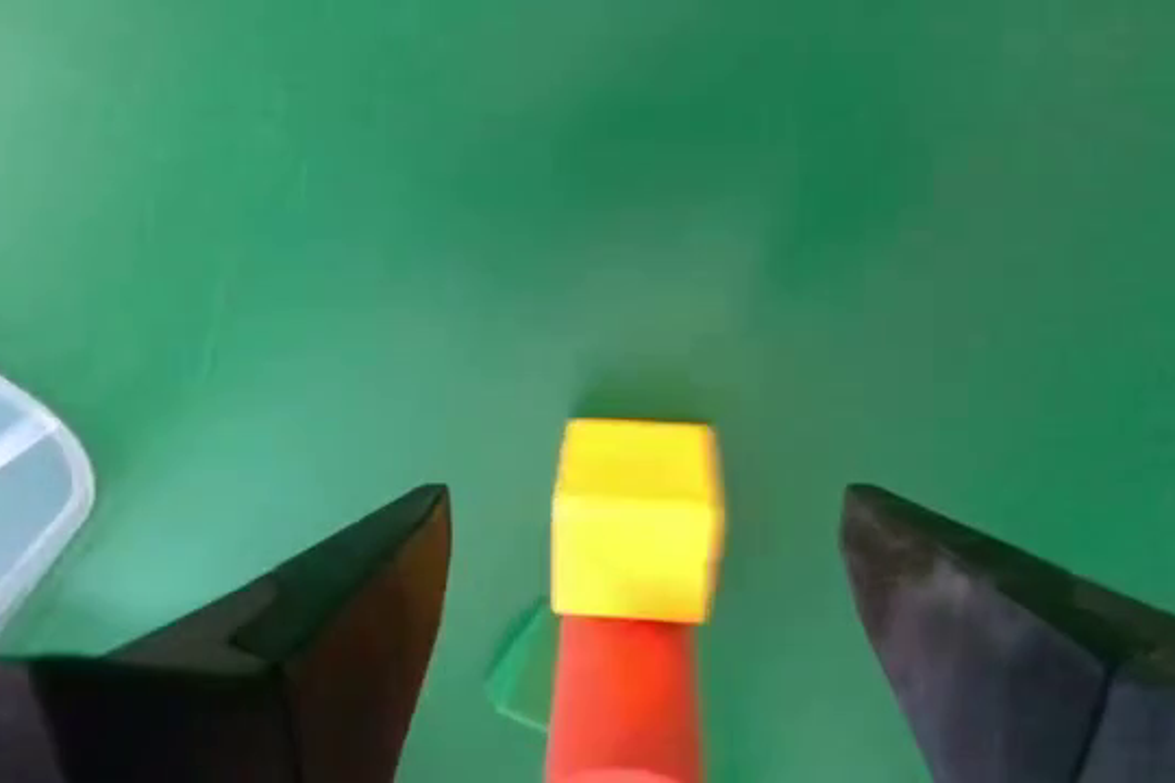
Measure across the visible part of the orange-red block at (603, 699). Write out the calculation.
True size ≈ 2.5 cm
Opposite edges: (553, 699), (697, 699)
Size in pixels = 697 − 553 = 144 px
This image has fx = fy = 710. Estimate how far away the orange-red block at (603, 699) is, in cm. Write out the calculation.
Depth = focal length × true size / size in pixels = 710 × 2.5 / 144 = 12.3 cm
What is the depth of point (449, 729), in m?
0.21
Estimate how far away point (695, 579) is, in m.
0.13
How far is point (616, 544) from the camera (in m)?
0.12
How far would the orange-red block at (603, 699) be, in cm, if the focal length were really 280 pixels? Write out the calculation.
Depth = focal length × true size / size in pixels = 280 × 2.5 / 144 = 4.9 cm
